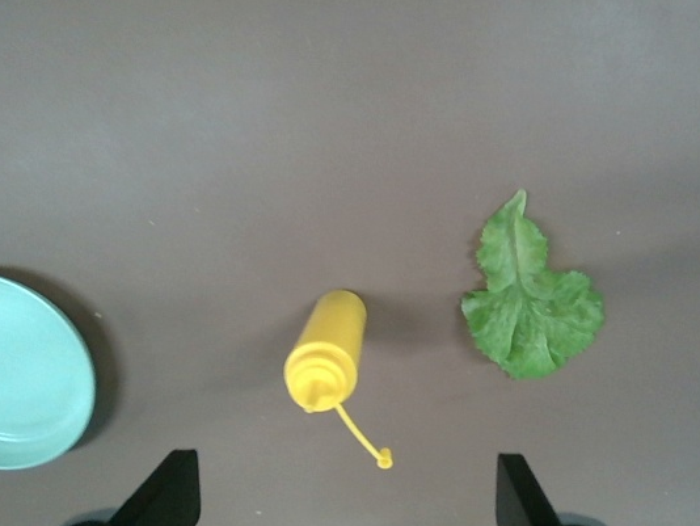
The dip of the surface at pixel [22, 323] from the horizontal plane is 5 deg.
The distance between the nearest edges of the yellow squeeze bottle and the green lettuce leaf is 85 millimetres.
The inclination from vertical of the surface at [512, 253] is 72 deg.
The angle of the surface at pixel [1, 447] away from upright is 55 deg.
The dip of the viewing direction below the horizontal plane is 76 deg.
